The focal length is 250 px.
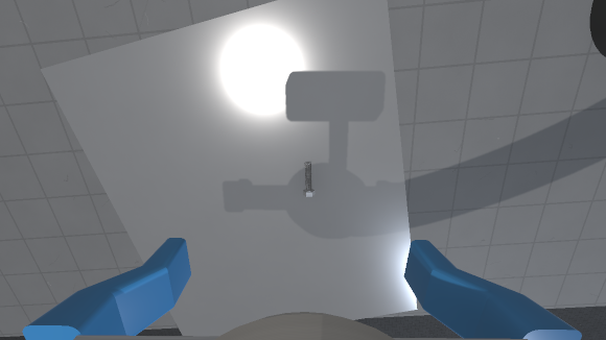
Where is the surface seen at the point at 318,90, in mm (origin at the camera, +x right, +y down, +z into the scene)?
(11, -64, 206)

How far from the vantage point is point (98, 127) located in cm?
20.8

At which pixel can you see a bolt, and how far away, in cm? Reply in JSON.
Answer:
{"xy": [308, 180], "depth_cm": 22.2}

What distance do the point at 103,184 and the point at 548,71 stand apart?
0.388m

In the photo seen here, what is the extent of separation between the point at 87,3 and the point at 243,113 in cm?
13.7

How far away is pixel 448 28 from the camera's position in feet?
0.651

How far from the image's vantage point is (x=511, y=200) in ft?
0.808

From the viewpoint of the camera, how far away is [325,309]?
0.279 metres

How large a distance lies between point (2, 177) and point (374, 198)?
1.140 ft

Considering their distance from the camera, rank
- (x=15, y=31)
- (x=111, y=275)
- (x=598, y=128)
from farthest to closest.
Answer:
(x=111, y=275)
(x=598, y=128)
(x=15, y=31)

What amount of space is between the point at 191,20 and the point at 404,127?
0.190 meters

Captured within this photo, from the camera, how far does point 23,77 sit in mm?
196

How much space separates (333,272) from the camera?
0.263 metres

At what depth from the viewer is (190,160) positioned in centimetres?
22.0

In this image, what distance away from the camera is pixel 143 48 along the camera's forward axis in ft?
0.626

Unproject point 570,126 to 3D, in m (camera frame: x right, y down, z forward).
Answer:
(0.226, -0.036, 0.226)

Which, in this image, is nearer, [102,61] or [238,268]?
[102,61]

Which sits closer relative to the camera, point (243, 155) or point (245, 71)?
point (245, 71)
